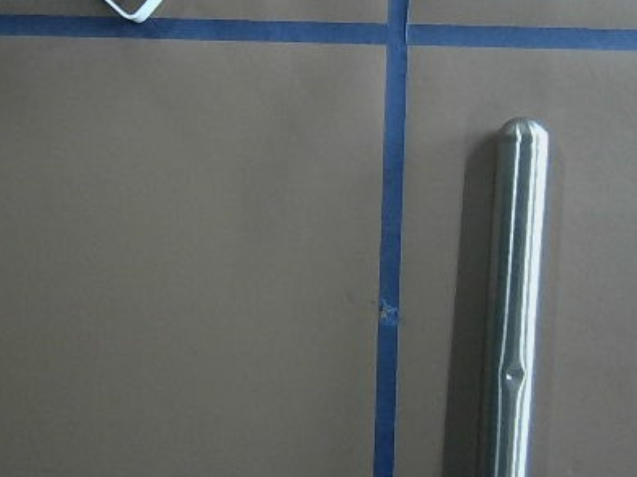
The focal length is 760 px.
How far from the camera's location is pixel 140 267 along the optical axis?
1.195 feet

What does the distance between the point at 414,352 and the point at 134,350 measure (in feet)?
0.442

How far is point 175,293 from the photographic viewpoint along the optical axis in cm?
36.6

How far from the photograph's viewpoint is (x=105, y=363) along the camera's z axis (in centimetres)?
37.1

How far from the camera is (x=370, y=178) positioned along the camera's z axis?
35.8 cm

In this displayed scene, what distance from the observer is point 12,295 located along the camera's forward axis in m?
0.366

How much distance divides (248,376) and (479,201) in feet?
0.458

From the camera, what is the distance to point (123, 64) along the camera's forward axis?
0.351 metres

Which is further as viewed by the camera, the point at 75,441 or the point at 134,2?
the point at 75,441

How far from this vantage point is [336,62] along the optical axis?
35.0 cm

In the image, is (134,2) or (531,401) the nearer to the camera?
(134,2)

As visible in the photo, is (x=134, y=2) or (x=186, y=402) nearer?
(x=134, y=2)

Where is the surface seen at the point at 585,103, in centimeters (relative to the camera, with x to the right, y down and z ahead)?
(12.6, -6.4, 35.1)

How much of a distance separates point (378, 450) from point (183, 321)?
0.114m

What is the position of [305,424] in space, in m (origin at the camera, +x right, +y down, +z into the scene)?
(-0.006, 0.090, 0.375)

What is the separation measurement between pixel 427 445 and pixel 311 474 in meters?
0.058

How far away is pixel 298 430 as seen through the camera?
0.375 m

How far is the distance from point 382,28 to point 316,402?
182mm

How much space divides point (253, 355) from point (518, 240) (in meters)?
0.138

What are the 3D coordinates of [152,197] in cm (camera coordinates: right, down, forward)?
(-7.9, -1.9, 36.0)

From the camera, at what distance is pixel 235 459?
37.8 cm
